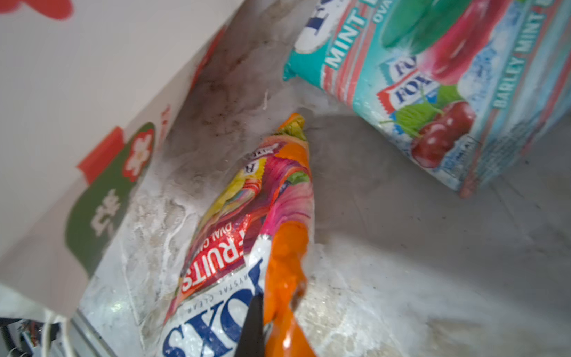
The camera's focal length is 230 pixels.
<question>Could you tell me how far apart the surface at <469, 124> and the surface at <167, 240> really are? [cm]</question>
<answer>26.8 centimeters</answer>
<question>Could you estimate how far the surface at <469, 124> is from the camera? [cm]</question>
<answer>13.1 centimeters</answer>
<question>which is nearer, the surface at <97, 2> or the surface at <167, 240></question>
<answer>the surface at <97, 2></answer>
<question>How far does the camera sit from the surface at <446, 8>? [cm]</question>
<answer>12.7 centimeters</answer>
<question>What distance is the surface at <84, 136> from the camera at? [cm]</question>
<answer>7.2 centimeters</answer>
